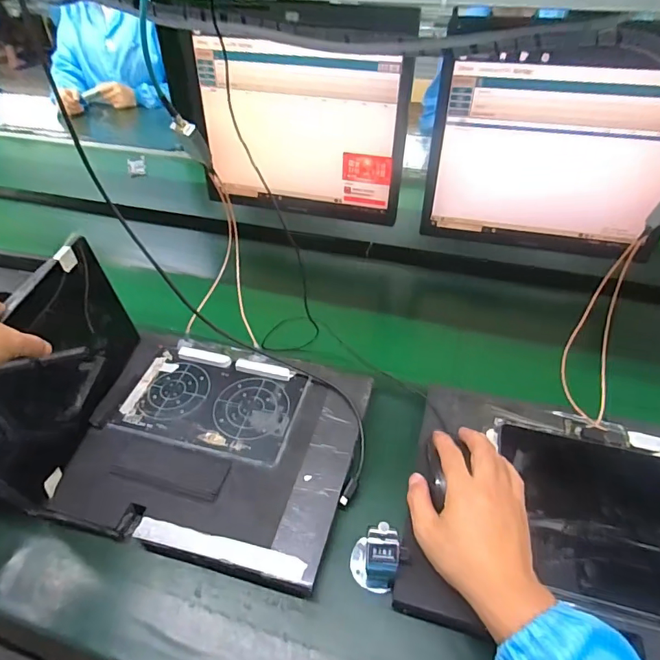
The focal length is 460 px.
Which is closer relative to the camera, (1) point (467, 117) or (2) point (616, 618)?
(2) point (616, 618)

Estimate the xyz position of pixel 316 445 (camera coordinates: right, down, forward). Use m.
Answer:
(-0.016, 0.132, 0.515)

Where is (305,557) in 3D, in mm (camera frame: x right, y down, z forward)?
(-23, 215, 420)

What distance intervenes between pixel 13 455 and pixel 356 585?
0.355m

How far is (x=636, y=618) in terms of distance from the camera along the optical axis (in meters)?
0.376

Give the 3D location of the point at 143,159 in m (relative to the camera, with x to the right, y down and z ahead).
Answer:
(-0.471, -0.427, 1.168)

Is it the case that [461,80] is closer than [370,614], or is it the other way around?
[370,614]

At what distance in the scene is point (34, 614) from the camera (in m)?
0.423

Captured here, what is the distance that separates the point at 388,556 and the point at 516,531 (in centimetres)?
11.3

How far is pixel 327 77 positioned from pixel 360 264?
34.9 centimetres

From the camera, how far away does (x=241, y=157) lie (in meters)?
0.851

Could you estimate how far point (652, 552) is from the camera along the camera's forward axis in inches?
15.97

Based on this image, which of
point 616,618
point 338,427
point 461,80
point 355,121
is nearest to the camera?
point 616,618

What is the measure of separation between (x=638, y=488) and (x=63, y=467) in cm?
60.8

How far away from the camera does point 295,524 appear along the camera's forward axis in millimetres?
445

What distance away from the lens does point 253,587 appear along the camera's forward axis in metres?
0.422

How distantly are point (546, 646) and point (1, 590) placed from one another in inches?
19.08

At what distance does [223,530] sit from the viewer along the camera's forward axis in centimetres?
44.7

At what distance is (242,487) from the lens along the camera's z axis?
476 millimetres

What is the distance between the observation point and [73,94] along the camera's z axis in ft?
4.556

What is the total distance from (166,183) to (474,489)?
1.101 m

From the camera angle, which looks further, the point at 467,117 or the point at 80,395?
the point at 467,117

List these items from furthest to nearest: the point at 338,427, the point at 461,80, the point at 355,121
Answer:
the point at 355,121, the point at 461,80, the point at 338,427
